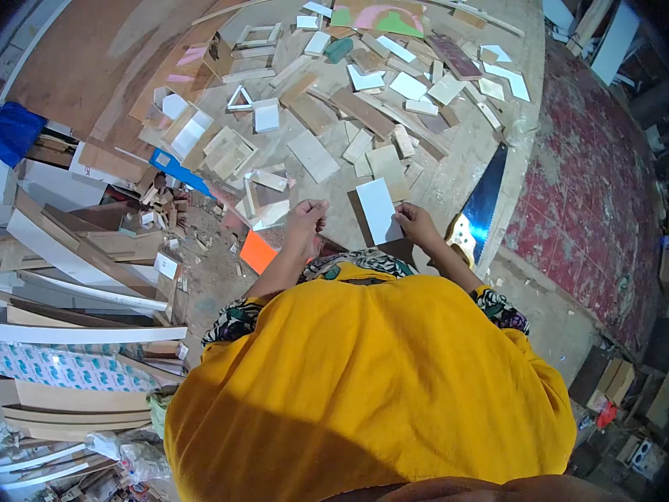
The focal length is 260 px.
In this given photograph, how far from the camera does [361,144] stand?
1.902ft

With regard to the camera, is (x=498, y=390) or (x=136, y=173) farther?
(x=136, y=173)

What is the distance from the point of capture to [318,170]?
59.0 cm

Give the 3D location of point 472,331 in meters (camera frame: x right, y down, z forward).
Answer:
(0.140, 0.079, 0.223)

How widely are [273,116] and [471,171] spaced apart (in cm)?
52.2

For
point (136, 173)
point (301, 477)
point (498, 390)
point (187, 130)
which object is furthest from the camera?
point (136, 173)

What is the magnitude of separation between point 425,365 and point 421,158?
1.708 feet

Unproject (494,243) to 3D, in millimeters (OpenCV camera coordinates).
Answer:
(413, -21, 572)

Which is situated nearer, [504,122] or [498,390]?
[498,390]

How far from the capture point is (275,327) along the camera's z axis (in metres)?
0.241

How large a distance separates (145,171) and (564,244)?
247.6cm

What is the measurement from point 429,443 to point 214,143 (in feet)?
2.327

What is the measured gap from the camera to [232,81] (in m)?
0.605

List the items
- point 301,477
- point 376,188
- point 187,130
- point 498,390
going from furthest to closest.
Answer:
point 187,130 > point 376,188 > point 498,390 > point 301,477

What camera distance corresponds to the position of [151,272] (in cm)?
132.5

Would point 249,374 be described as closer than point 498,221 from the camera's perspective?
Yes

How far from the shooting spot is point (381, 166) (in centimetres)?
57.2

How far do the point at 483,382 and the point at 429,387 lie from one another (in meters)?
0.055

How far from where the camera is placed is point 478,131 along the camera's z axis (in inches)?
22.32

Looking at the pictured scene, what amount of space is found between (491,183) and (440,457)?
636mm

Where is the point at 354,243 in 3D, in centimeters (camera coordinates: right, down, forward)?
(4.5, -1.7, 58.8)

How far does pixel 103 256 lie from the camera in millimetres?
1059

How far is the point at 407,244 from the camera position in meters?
0.572
